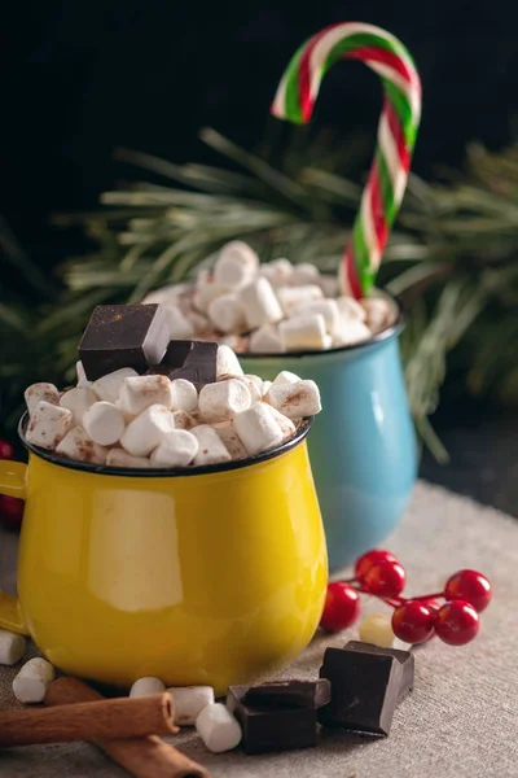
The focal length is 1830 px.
How wide does the hand have to open to take the white marshmallow at (148, 431) (centimeters)?

~0.9 cm

Not the length, the width: how wide is the red and green candy cane at (389, 131) (centimeters)?

~4.9 cm

The chocolate piece on table at (360, 690) width (centimeters)?

~2.3 cm

Need to know how long the white marshmallow at (148, 431) is before moving on. Give it in centimeters.

~1.6 cm

Which sits closer to the camera, the chocolate piece on table at (360, 690) or the blue ceramic mug at (356, 437), in this frame?

the chocolate piece on table

Report the depth value at the red and green candy cane at (389, 131). Give it in centimeters.

~63.1 cm

